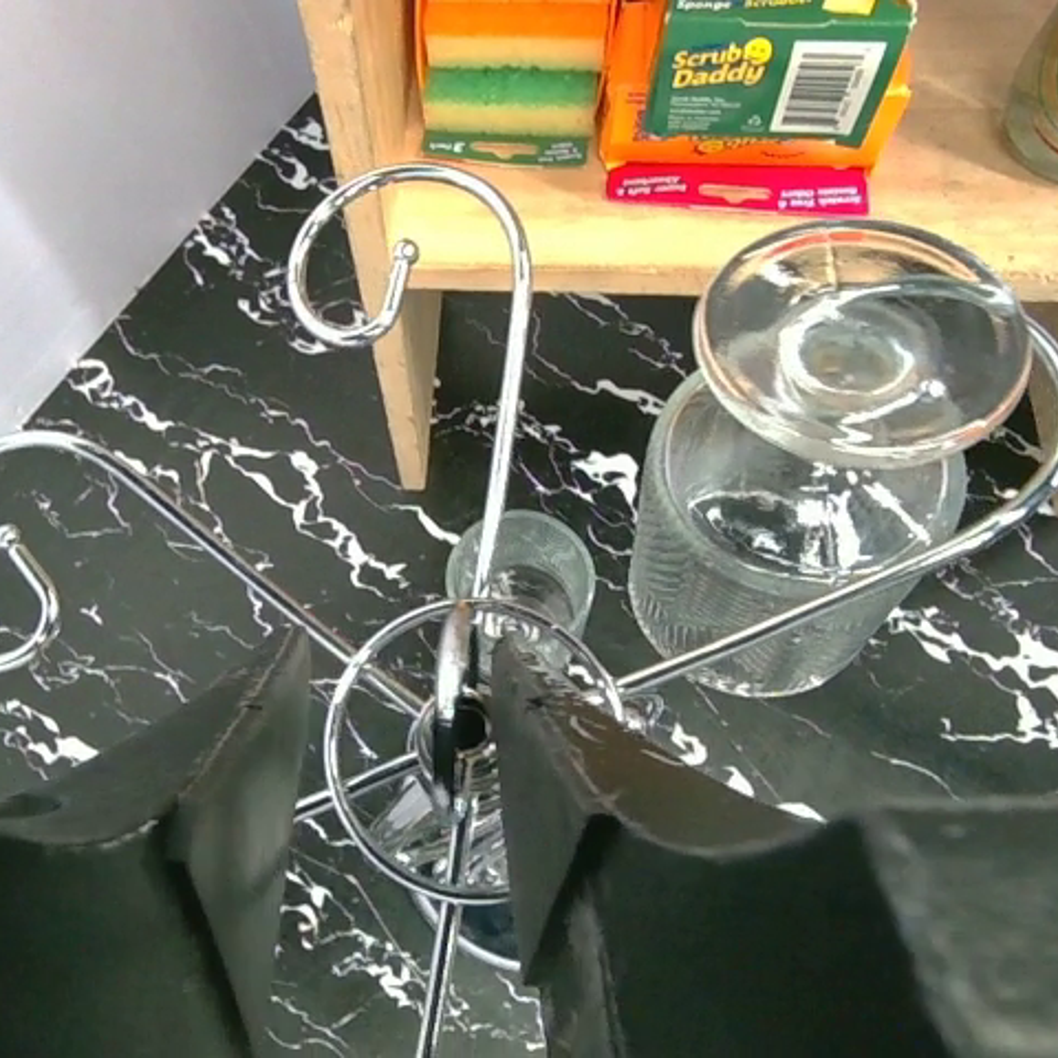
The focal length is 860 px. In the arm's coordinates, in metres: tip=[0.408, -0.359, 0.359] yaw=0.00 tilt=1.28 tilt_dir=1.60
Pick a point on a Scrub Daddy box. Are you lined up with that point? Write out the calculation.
Scrub Daddy box: at (757, 78)
Spot straight below the gripper: (457, 831)
Error right in the picture ≈ 0.107 m
Error up in the picture ≈ 0.199 m
Picture right, in the arm's axes = (cos(yaw), sin(yaw)) = (cos(0.00), sin(0.00)) = (1.000, 0.000)
Picture up, in the arm's axes = (-sin(yaw), cos(yaw)) = (0.000, 1.000)
Move = error right × picture right + error up × picture up = 0.107 × (1.000, 0.000) + 0.199 × (0.000, 1.000) = (0.107, 0.199) m
Goal = tip + move = (0.408, -0.359) + (0.107, 0.199) = (0.515, -0.160) m
Length of the move = √(0.107² + 0.199²) = 0.226 m
Lined up (within 0.02 m)? 0.226 ≥ 0.02, so no
